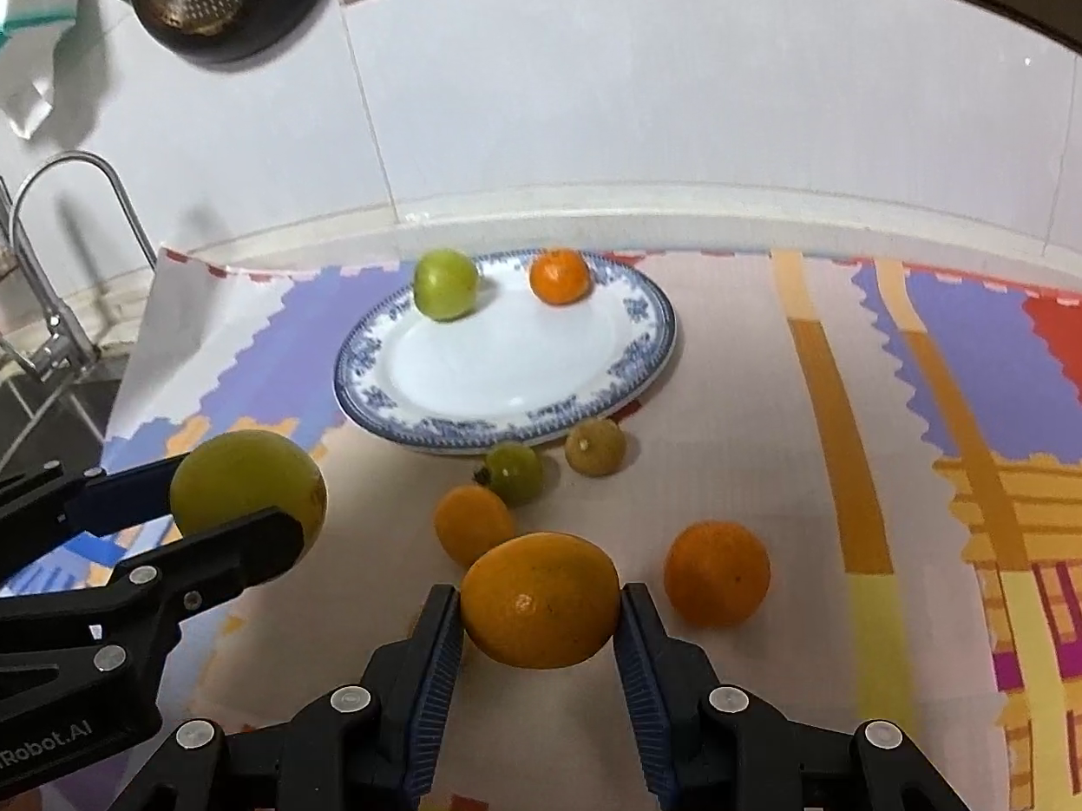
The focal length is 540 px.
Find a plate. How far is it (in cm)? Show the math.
Pixel: (522, 369)
Edges: (334, 377), (675, 323)
Size in the image = √((675 − 334)² + (377 − 323)²) = 345 px
Actual size ≈ 21.6 cm
Depth = focal length × actual size ÷ size in the image = 540 × 21.6 ÷ 345 = 33.8 cm
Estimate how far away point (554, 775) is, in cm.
16.3
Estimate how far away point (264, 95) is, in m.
0.342
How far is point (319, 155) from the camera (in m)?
0.387
